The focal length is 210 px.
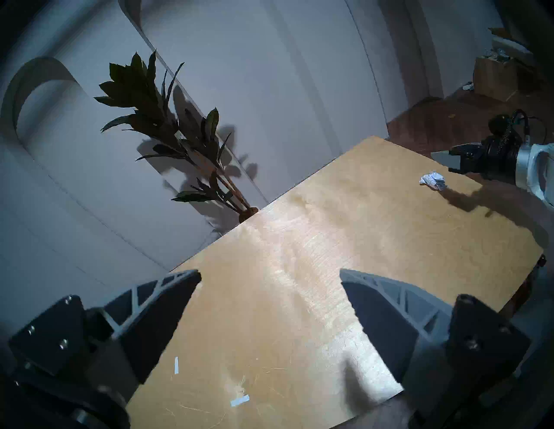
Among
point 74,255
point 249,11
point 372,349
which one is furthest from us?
point 74,255

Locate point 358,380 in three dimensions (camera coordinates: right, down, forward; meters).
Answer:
(0.137, 0.267, 0.292)

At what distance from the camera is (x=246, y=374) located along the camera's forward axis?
0.386 m

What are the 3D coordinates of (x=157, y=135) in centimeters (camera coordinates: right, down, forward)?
(-65.1, -44.1, 114.4)

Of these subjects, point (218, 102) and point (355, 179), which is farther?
point (218, 102)

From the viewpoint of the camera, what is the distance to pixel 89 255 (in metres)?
1.613

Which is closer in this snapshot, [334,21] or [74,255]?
[334,21]

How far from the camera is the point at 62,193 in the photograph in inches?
55.81

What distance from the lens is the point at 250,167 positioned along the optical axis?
6.045ft

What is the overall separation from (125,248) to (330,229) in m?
1.985

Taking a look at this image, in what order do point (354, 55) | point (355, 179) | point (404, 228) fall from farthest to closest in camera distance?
point (354, 55) > point (355, 179) > point (404, 228)

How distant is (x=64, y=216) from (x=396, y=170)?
6.985 feet

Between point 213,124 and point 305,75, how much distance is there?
79.3 centimetres

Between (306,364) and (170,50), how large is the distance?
5.868 feet

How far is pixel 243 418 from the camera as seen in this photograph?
32.6cm

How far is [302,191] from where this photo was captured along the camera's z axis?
683 millimetres

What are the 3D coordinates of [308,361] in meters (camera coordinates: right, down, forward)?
(0.066, 0.267, 0.350)

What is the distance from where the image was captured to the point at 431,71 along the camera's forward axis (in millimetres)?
1682

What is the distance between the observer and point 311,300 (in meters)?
0.429

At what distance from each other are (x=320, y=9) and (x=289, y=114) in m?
0.781

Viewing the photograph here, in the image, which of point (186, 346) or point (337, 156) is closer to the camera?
point (186, 346)

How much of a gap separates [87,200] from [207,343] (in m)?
1.792

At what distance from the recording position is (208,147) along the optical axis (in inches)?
53.89
